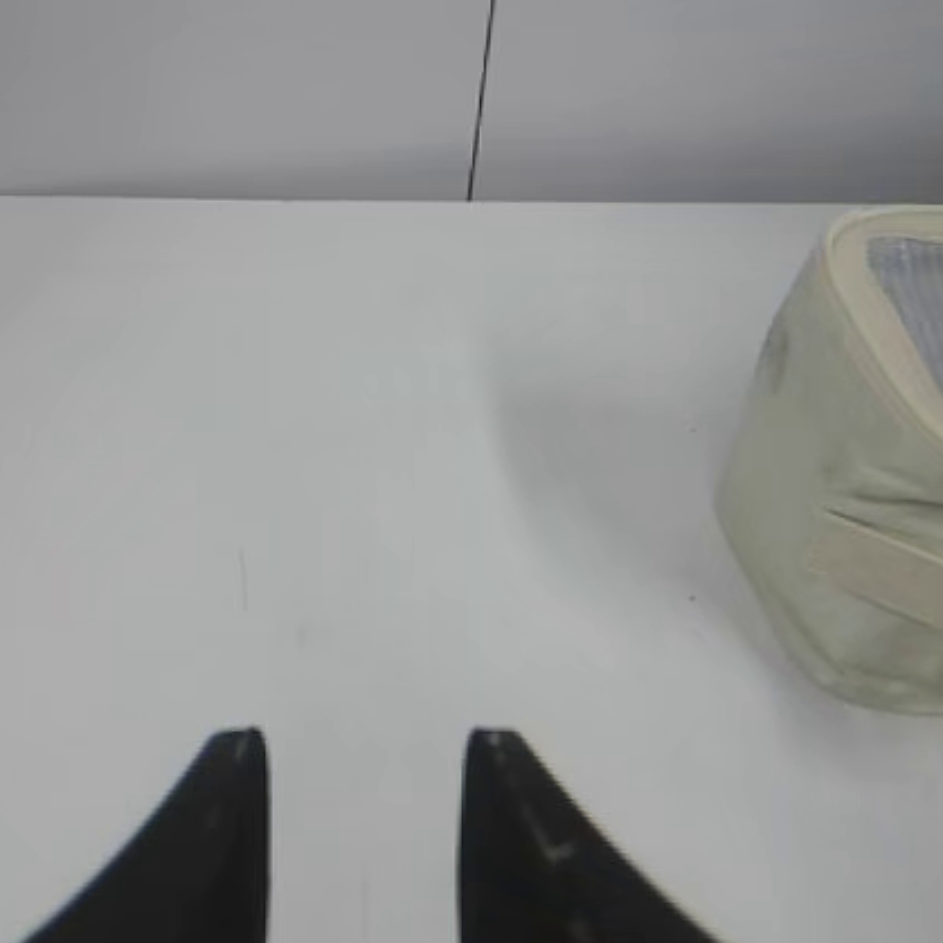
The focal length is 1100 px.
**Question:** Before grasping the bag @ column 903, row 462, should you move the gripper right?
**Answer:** Yep

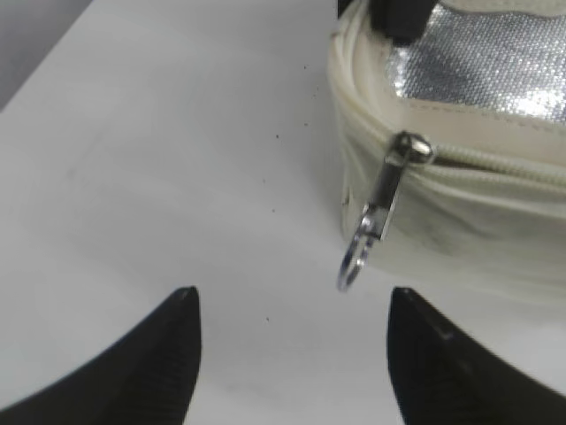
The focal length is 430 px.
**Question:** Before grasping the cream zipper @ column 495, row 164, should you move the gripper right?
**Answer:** Yep

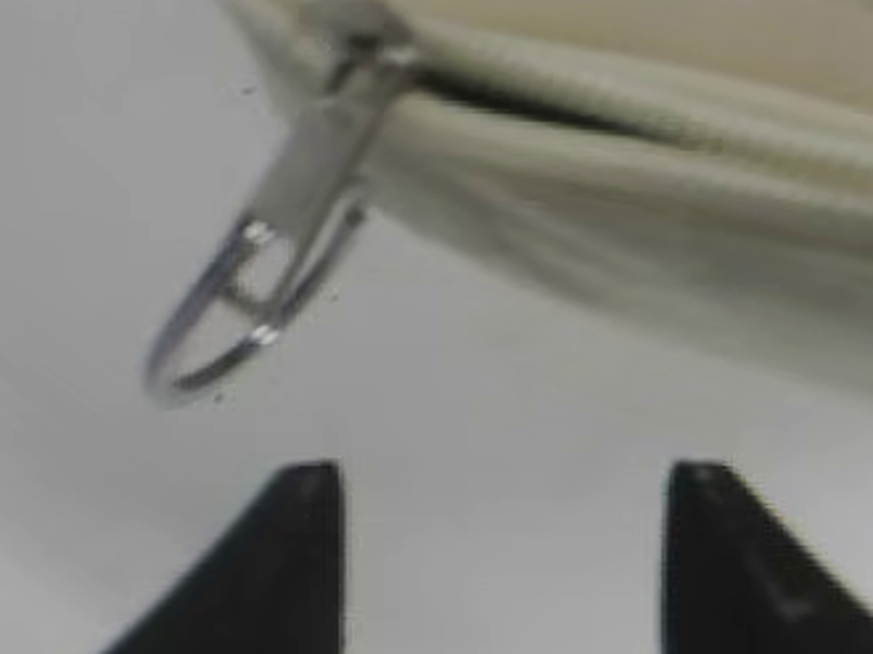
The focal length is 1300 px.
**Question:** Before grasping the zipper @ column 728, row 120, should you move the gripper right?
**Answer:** Yep

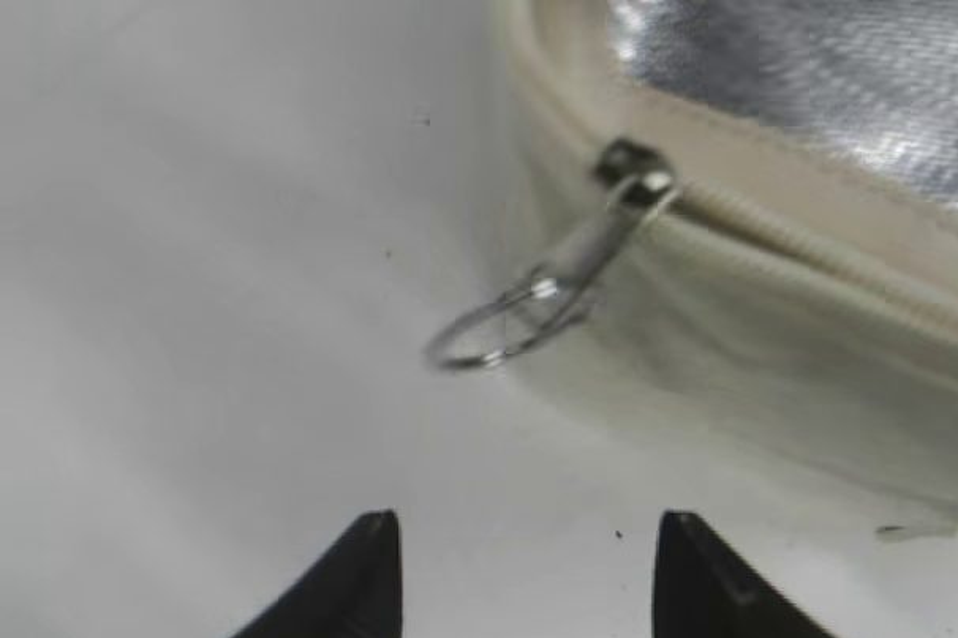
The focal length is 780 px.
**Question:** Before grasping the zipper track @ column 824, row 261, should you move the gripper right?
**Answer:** Yep

